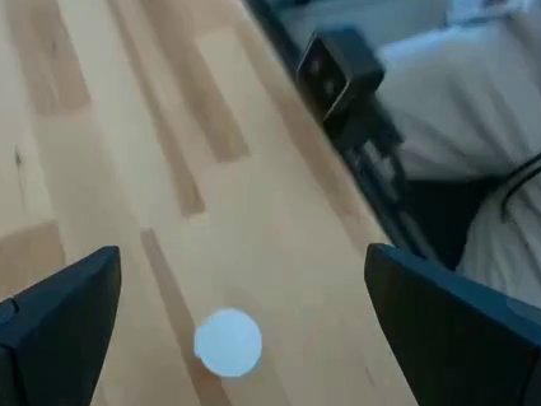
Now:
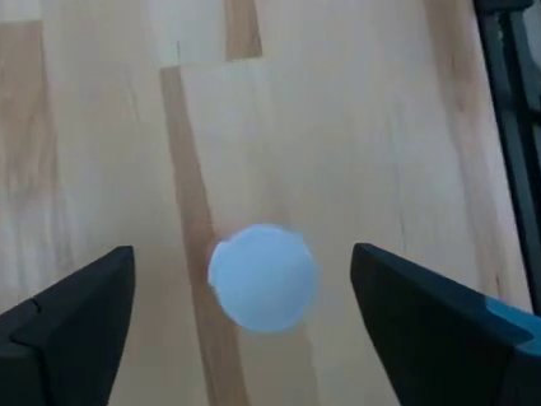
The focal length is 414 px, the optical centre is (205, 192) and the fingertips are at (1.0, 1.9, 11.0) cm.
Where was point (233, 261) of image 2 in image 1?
[208, 334]
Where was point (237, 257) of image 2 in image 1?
[210, 331]
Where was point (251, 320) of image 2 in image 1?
[227, 368]
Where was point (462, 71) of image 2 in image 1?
[340, 189]
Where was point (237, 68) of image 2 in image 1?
[190, 220]
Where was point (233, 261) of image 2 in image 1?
[207, 333]
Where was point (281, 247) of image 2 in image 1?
[235, 318]
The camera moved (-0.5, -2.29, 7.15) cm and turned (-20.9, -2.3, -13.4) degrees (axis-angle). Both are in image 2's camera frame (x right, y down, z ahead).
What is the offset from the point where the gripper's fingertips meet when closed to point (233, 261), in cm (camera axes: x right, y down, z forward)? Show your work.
In image 1: (208, 334)
Lens distortion: small
Without the rotation = (208, 334) rotated by (20.9, 2.3, 13.4) degrees = (210, 178)
Parallax in y = 178 - 261 = -83 px
Pixels from centre = 178 - 192 = -14 px
Depth = (focal length * move down - pixels from centre * move ahead) / parallax = (414 * (-2.29) - (-14) * 7.15) / (-83) = (-948.06 - (-100.1)) / (-83) = -847.96 / (-83) = 10.2 cm
Right of the camera = (x - centre x) * depth / focal length = (233 - 205) * 10.2 / 414 = 0.7 cm
Down from the camera = (y - centre y) * depth / focal length = (261 - 192) * 10.2 / 414 = 1.7 cm
Offset = (right, down, depth) - fingertips = (0.7, 1.7, 10.2) - (1.0, 1.9, 11.0) = (-0.3, -0.2, -0.8) cm
Is that point where the fingertips would close? yes
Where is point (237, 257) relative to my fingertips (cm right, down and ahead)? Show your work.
In image 1: (210, 331)
Lens distortion: small
Without the rotation = (210, 331) rotated by (20.9, 2.3, 13.4) degrees = (212, 176)
Parallax in y = 176 - 257 = -81 px
Pixels from centre = 176 - 192 = -16 px
Depth = (focal length * move down - pixels from centre * move ahead) / parallax = (414 * (-2.29) - (-16) * 7.15) / (-81) = (-948.06 - (-114.4)) / (-81) = -833.66 / (-81) = 10.3 cm
Right of the camera = (x - centre x) * depth / focal length = (237 - 205) * 10.3 / 414 = 0.8 cm
Down from the camera = (y - centre y) * depth / focal length = (257 - 192) * 10.3 / 414 = 1.6 cm
Offset = (right, down, depth) - fingertips = (0.8, 1.6, 10.3) - (1.0, 1.9, 11.0) = (-0.2, -0.3, -0.7) cm
Is that point where the fingertips would close? yes
